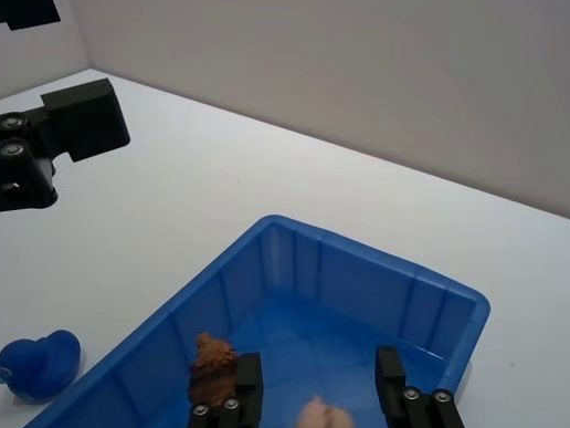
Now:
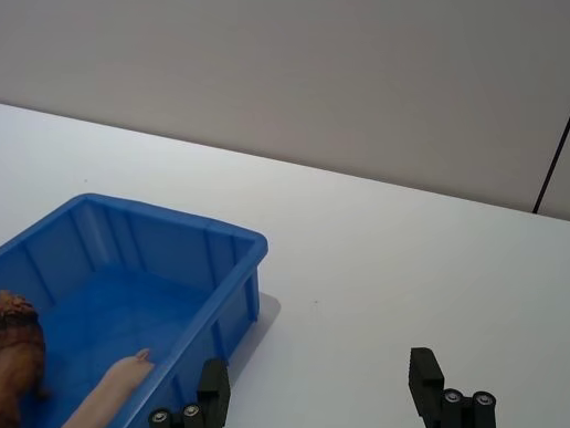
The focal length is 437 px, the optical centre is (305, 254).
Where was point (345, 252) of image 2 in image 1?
[535, 304]
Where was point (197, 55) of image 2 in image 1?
[369, 55]
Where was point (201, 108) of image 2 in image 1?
[360, 111]
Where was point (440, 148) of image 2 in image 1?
out of view
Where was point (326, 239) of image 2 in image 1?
[510, 284]
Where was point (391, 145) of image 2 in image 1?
out of view
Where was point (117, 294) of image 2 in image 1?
[293, 325]
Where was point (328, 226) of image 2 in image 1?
[510, 267]
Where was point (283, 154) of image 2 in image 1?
[446, 170]
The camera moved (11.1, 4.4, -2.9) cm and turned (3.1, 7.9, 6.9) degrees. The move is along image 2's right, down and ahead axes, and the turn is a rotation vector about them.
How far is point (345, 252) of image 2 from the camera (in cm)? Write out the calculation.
Match in image 1: (535, 304)
Lens distortion: small
Without the rotation = (535, 304) rotated by (-3.1, -7.9, -6.9) degrees = (469, 301)
Shift in x = 469 - 345 = 124 px
Pixels from centre = 469 - 305 = 164 px
Depth = (focal length × move right - pixels from centre × move ahead) / shift = (437 × 11.1 - 164 × (-2.9)) / 124 = (4850.7 - (-475.6)) / 124 = 5326.3 / 124 = 43.0 cm
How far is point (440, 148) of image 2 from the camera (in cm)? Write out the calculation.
Match in image 1: out of view, so can't triangulate
Estimated depth ≈ 47.2 cm
